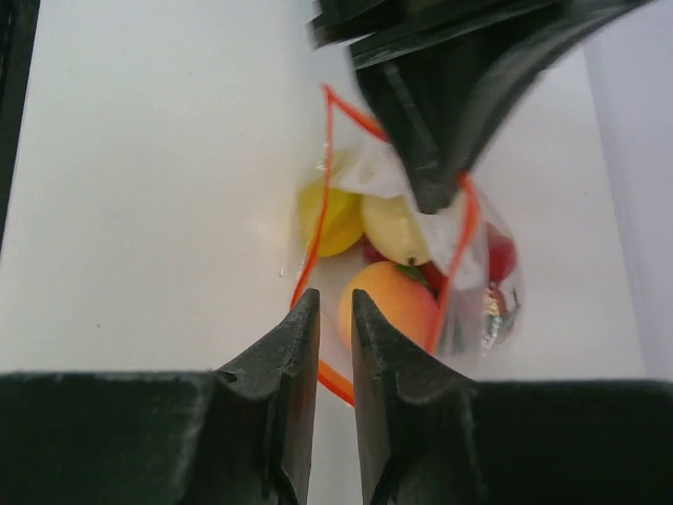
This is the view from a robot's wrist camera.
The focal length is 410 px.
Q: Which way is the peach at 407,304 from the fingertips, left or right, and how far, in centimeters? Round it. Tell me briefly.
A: Looks like 5 centimeters right.
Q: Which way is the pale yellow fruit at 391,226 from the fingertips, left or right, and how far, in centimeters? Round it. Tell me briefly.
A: Looks like 4 centimeters right.
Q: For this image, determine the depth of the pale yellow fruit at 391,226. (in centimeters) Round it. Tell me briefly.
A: Somewhere near 27 centimeters.
